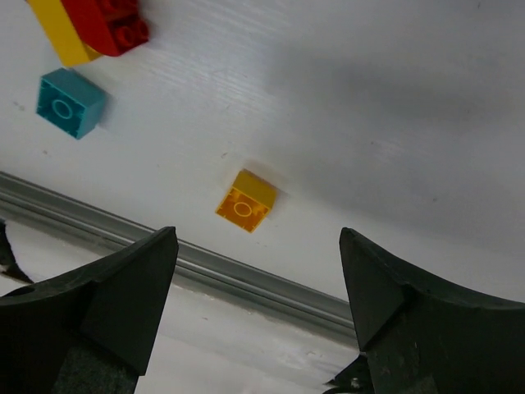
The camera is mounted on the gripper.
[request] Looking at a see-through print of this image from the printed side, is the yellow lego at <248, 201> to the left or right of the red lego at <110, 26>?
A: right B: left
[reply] A
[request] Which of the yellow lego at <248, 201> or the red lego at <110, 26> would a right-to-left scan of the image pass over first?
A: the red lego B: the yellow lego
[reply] B
